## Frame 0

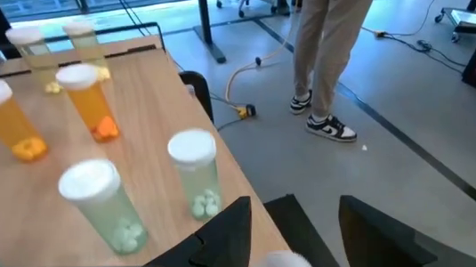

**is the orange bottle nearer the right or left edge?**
left

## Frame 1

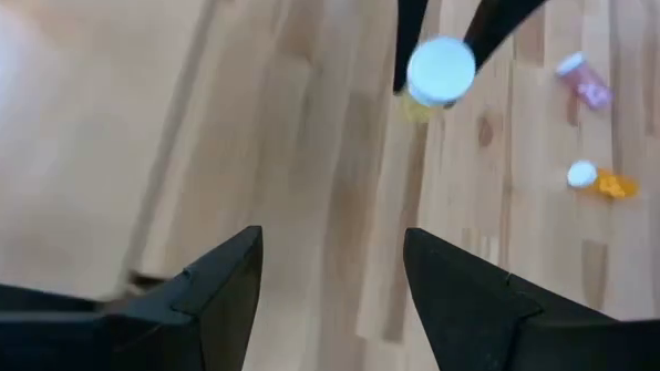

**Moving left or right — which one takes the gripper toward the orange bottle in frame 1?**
right

